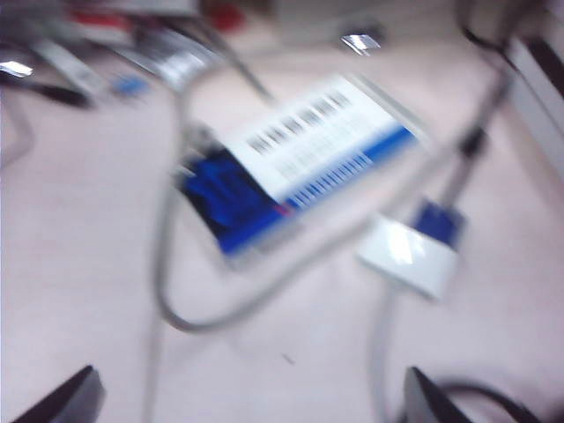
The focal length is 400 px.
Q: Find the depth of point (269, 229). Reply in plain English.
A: 30cm from the camera.
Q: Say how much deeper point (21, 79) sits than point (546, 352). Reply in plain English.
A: by 16cm
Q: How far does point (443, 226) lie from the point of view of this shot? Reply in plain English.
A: About 30cm from the camera.
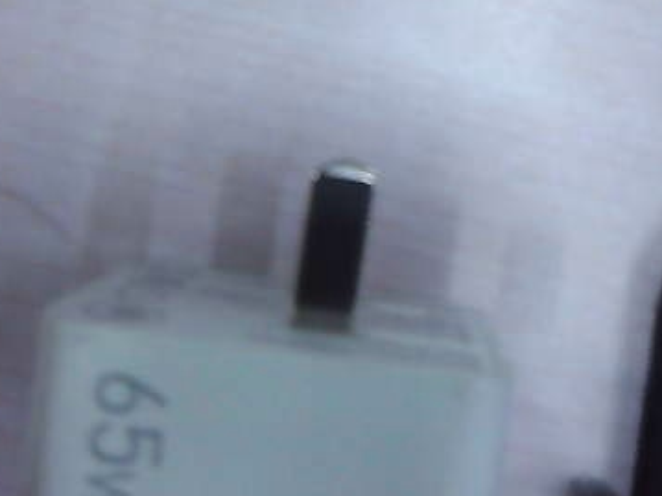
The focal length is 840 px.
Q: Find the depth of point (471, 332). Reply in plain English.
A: 11cm from the camera.
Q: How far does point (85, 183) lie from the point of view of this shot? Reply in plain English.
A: About 11cm from the camera.
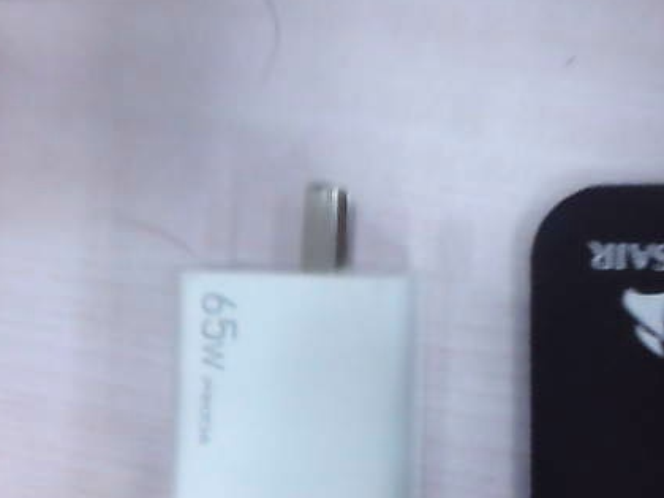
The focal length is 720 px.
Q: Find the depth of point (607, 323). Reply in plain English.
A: 15cm from the camera.
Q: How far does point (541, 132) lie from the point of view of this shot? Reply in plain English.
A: About 15cm from the camera.
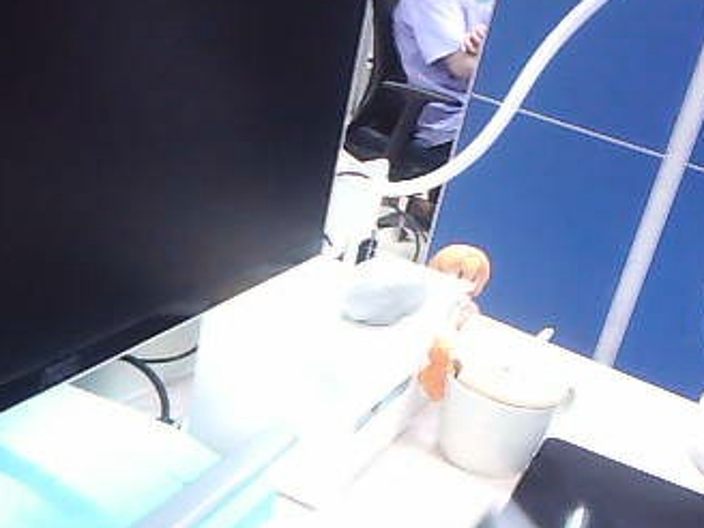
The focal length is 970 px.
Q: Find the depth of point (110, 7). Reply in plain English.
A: 39cm from the camera.
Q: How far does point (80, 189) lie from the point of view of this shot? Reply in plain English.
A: About 40cm from the camera.
